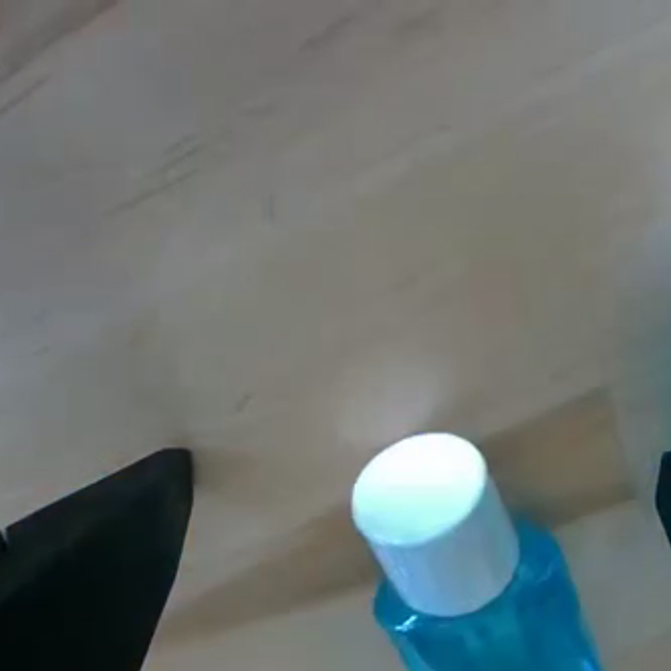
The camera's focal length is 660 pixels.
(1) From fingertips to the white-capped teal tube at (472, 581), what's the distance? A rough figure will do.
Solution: 2 centimetres.
